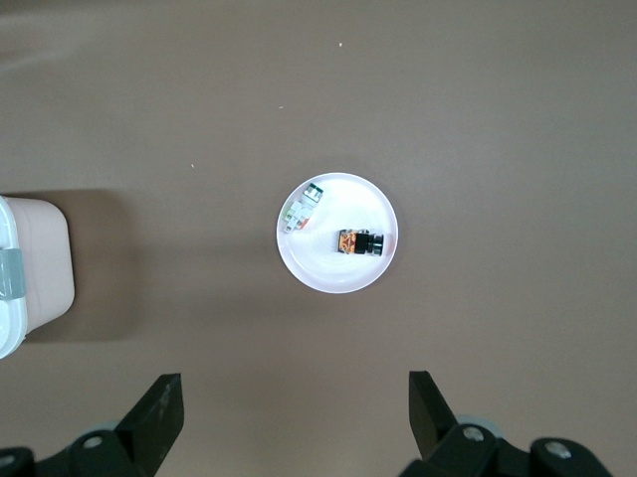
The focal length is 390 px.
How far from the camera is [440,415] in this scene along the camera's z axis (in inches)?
4.54

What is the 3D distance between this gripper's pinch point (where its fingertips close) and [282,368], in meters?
0.495

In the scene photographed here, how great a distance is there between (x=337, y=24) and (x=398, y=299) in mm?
430

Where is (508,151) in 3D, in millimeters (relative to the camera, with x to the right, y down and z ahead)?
(280, -133, 572)

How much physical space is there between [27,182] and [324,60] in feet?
1.725

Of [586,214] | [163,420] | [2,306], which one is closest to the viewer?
[163,420]

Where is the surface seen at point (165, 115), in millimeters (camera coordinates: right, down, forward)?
(-245, -196, 604)

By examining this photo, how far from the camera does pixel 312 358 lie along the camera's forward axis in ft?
2.057

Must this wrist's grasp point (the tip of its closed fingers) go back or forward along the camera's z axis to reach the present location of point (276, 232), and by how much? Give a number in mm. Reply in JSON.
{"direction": "forward", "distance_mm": 447}

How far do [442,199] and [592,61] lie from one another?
0.288 m

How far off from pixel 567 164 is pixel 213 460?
746 millimetres

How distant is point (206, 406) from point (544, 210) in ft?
2.064

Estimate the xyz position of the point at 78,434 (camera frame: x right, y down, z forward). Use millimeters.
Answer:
(-428, 344, 672)

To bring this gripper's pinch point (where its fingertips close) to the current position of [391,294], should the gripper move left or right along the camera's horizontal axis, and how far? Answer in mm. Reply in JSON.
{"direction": "right", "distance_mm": 122}

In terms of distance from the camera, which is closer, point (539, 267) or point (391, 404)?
point (539, 267)

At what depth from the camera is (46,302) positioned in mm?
564

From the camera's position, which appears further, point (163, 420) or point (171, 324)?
point (171, 324)

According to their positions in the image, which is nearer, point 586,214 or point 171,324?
point 586,214

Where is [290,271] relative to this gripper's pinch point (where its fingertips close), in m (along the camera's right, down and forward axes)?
(-0.038, -0.009, 0.451)

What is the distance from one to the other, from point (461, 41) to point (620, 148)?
282 millimetres

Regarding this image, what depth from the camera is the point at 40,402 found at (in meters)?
0.671

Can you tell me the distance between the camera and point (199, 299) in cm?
63.1

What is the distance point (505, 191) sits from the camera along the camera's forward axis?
0.579 metres

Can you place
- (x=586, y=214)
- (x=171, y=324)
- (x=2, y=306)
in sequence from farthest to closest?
(x=171, y=324) → (x=586, y=214) → (x=2, y=306)

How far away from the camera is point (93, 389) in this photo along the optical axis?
661 mm

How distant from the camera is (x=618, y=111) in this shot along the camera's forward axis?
1.823 ft

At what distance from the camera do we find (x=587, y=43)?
549 millimetres
